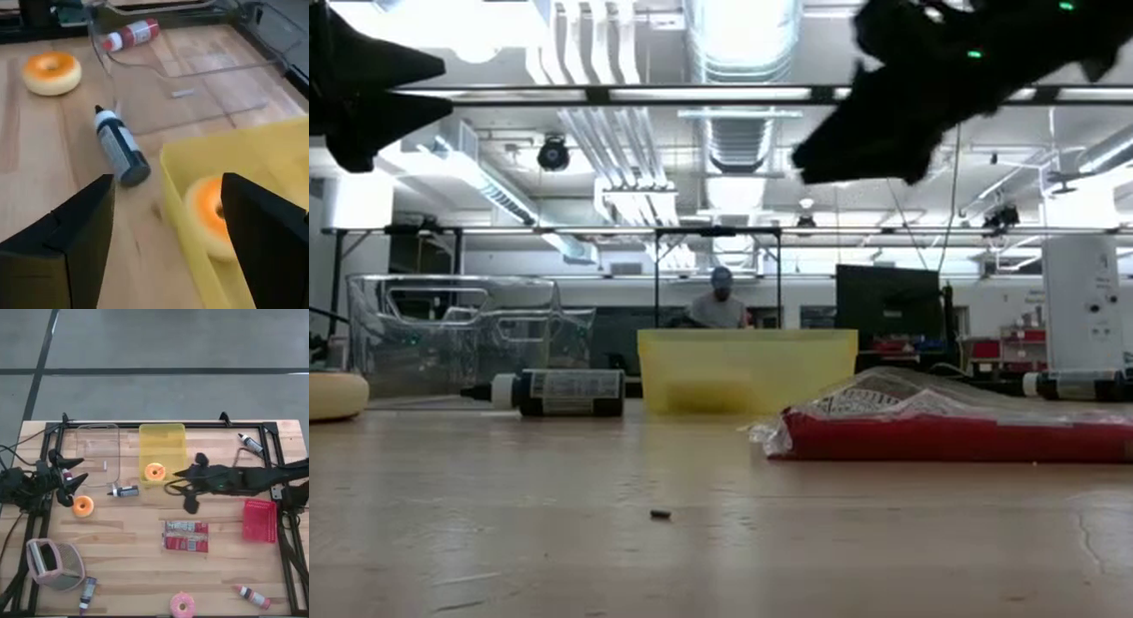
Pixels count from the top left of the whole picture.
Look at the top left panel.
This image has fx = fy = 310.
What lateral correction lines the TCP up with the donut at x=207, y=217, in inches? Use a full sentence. For the fingers to line up with the donut at x=207, y=217, the hand should shift 1.7 inches to the right.
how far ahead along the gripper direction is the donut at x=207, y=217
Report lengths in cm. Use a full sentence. In the pointing direction, the distance still to close between the jaws and the donut at x=207, y=217 is 13.8 centimetres.
